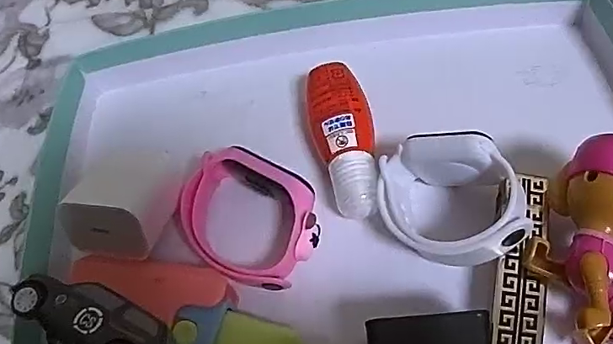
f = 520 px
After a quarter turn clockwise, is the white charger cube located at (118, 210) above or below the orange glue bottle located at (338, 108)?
above
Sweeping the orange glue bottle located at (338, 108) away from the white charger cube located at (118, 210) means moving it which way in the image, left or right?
right
